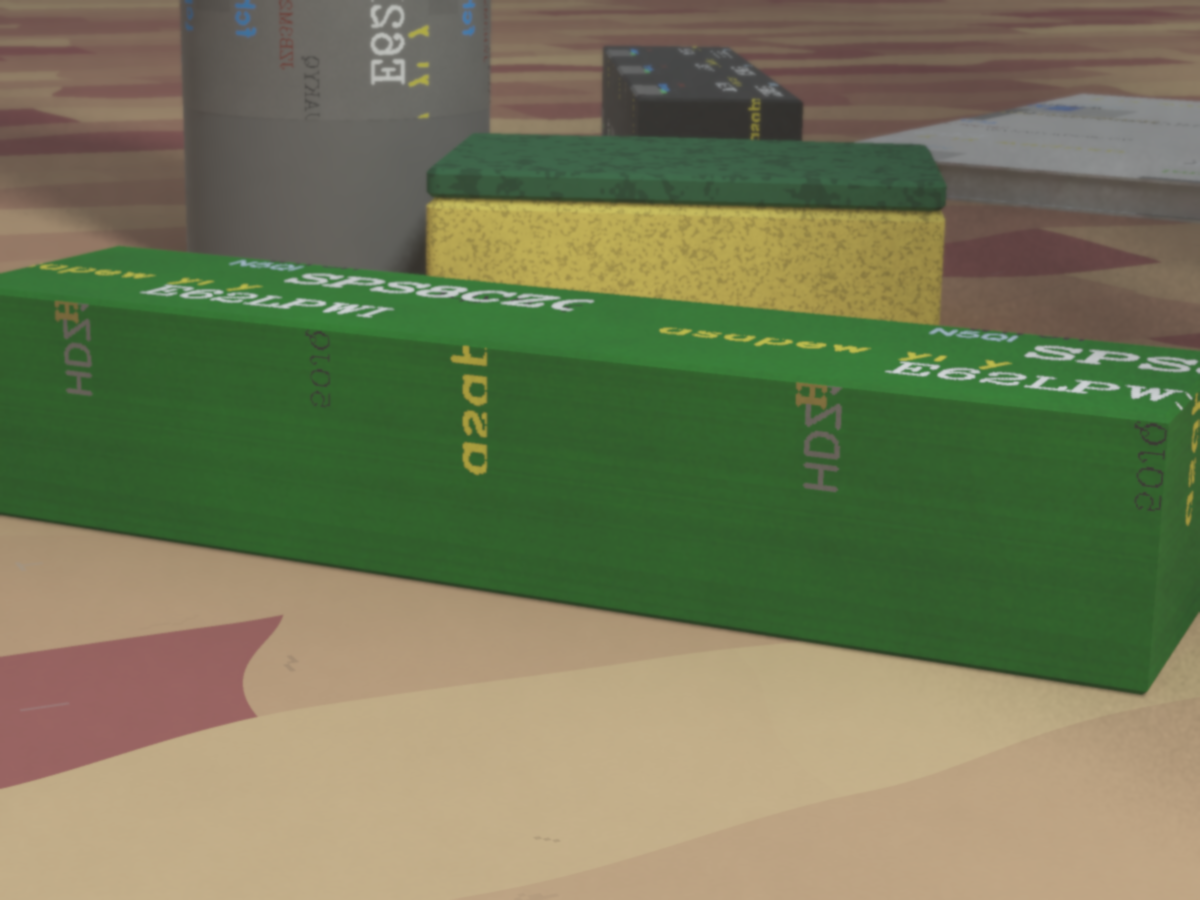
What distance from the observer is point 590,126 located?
898 millimetres

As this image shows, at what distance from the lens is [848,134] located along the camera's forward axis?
0.886 metres

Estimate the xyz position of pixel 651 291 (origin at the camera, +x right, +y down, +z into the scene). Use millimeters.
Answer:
(11, -33, 471)

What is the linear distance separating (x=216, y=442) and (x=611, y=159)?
0.179 metres

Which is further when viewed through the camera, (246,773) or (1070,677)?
(1070,677)

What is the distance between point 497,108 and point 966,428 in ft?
2.281

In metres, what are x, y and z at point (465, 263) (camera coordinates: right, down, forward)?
(-0.028, -0.038, 0.473)

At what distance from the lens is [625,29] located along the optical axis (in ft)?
4.743

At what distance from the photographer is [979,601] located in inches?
11.36

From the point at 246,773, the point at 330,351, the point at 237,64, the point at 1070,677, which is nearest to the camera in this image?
the point at 246,773

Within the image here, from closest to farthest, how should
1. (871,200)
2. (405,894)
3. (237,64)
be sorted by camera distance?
(405,894), (871,200), (237,64)

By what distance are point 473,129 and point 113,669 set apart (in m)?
0.294

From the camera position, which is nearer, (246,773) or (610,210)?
(246,773)

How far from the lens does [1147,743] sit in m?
0.268

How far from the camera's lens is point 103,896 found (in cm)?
22.4

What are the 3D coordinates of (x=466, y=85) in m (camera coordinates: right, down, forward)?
(-0.032, -0.088, 0.553)

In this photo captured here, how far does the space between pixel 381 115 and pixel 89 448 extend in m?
0.213

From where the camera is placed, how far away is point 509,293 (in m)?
0.346

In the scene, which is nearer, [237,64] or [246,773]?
[246,773]

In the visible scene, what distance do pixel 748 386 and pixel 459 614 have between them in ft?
0.167

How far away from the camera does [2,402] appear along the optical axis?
0.347 metres

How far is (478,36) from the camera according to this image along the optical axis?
555mm

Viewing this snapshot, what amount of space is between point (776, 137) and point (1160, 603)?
1.138 ft
